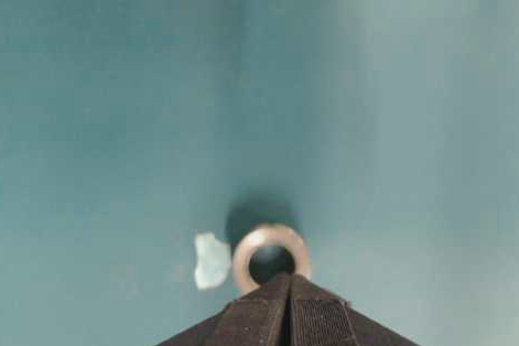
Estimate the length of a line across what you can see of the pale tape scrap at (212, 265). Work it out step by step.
True span ≈ 1.6 cm
Edge pixels: (212, 234), (212, 288)
Apparent span = 288 - 234 = 54 px
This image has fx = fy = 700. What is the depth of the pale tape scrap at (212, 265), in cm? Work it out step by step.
Distance = focal length * true span / apparent span = 700 * 1.6 / 54 = 20.7 cm
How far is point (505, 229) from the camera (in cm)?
21.1
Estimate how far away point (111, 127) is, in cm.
19.9
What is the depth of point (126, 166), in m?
0.200
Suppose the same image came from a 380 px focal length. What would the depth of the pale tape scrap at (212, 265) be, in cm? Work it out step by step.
Distance = focal length * true span / apparent span = 380 * 1.6 / 54 = 11.3 cm
